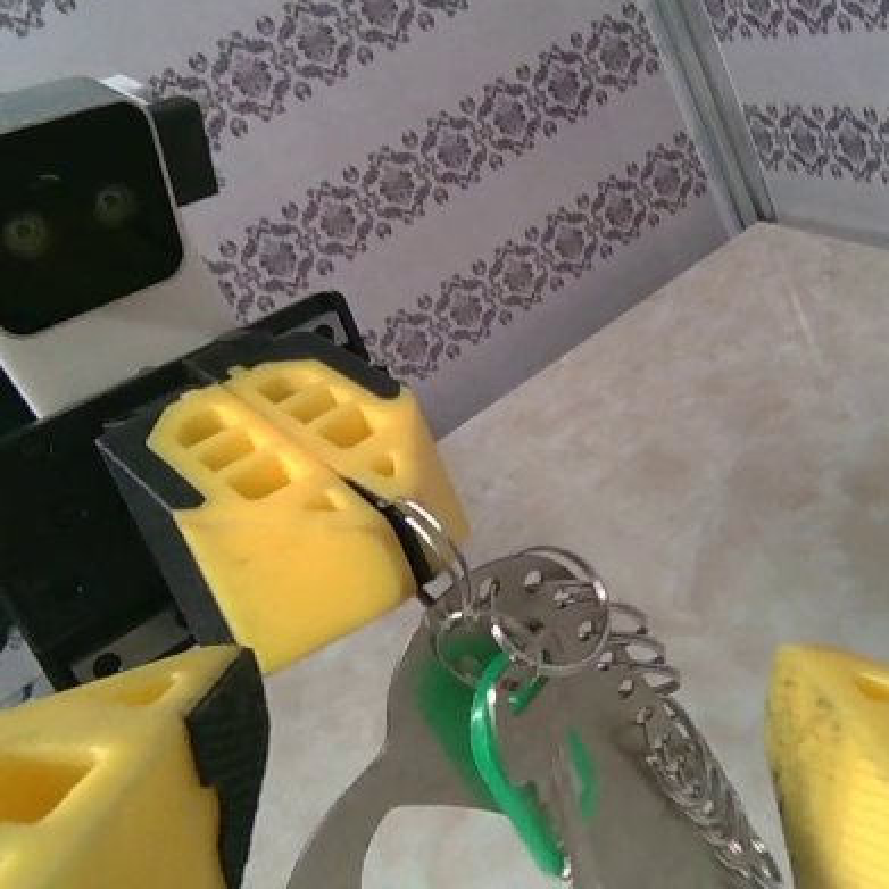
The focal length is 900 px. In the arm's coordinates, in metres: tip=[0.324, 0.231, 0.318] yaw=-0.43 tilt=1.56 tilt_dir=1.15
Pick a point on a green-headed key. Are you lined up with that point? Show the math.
Green-headed key: pixel (505, 765)
Going straight down, the gripper lands: below the picture
Error right in the picture ≈ -0.020 m
Error up in the picture ≈ 0.026 m
Picture right, in the arm's axes = (cos(yaw), sin(yaw)) = (cos(-0.43), sin(-0.43)) = (0.909, -0.417)
Picture up, in the arm's axes = (-sin(yaw), cos(yaw)) = (0.417, 0.909)
Move = error right × picture right + error up × picture up = -0.020 × (0.909, -0.417) + 0.026 × (0.417, 0.909) = (-0.007, 0.032) m
Goal = tip + move = (0.324, 0.231) + (-0.007, 0.032) = (0.317, 0.263) m
Length of the move = √((-0.007)² + 0.032²) = 0.033 m
Lined up (within 0.02 m)? 0.033 ≥ 0.02, so no
